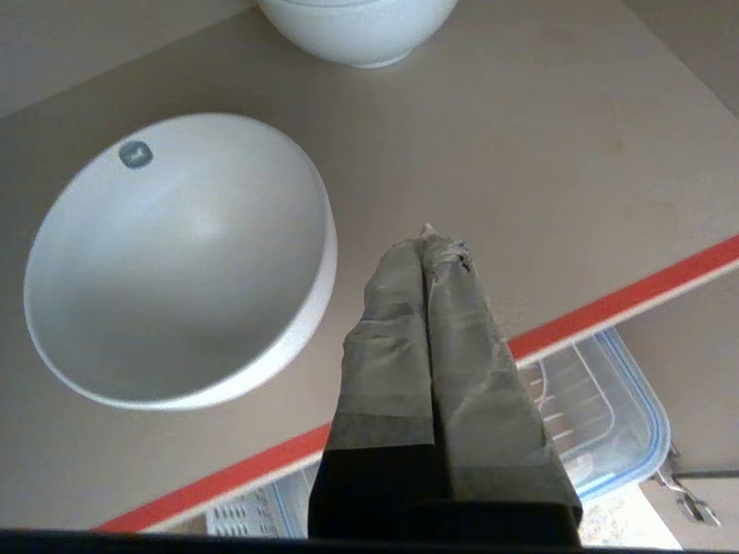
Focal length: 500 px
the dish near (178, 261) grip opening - 11.9 cm.
